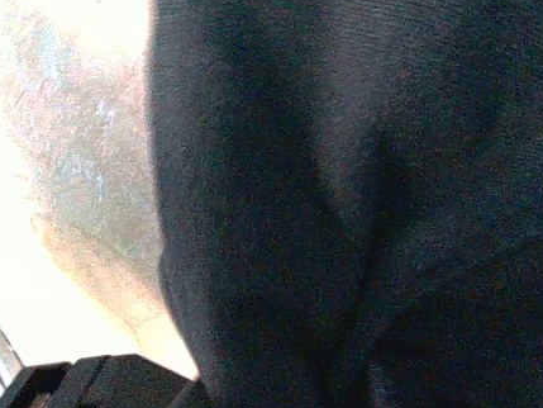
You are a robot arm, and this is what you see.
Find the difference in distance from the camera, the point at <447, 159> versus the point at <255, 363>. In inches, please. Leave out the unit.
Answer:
1
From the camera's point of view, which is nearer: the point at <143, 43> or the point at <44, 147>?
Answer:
point at <143, 43>
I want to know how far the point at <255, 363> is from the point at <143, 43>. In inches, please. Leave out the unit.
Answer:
6
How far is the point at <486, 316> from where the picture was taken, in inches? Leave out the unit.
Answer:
4
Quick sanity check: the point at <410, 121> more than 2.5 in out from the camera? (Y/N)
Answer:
Y
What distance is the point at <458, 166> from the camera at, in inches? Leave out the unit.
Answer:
4
